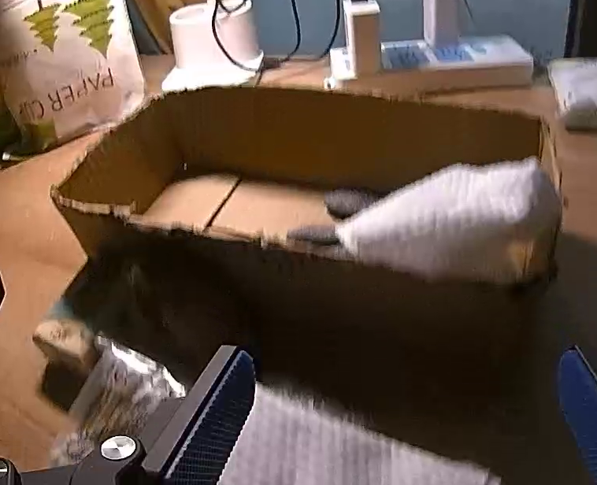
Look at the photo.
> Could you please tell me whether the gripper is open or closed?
The gripper is open, with its two jaws spread wide apart.
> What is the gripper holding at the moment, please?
Nothing between its jaws.
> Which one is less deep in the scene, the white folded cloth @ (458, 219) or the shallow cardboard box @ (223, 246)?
Pretty sure it's the white folded cloth.
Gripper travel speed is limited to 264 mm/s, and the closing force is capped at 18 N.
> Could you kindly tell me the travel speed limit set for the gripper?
The gripper's travel speed is limited to 264 mm/s.
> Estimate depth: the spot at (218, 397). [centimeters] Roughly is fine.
About 10 centimetres from the camera.
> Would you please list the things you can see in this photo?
I can see an open cardboard box with a white cloth-like item and dark grey objects in it, a paper bag with green tree prints, a white power strip with plugs, black cables, a white cylindrical object, a white textured cloth and the gripper's blue jaws.
